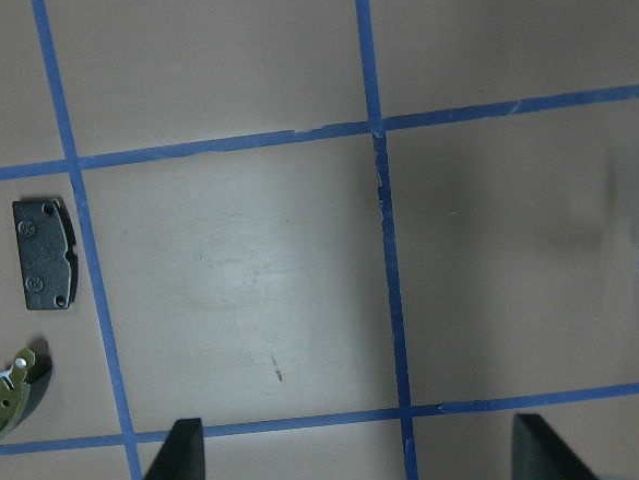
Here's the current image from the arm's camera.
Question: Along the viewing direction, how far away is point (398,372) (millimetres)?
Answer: ~421 millimetres

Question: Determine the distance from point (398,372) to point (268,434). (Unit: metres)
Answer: ~0.124 metres

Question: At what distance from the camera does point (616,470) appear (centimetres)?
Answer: ~43.2 centimetres

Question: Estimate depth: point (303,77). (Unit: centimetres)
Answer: ~38.1 centimetres

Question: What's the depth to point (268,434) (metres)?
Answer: ~0.434 metres

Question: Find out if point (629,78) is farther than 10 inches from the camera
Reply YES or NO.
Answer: YES

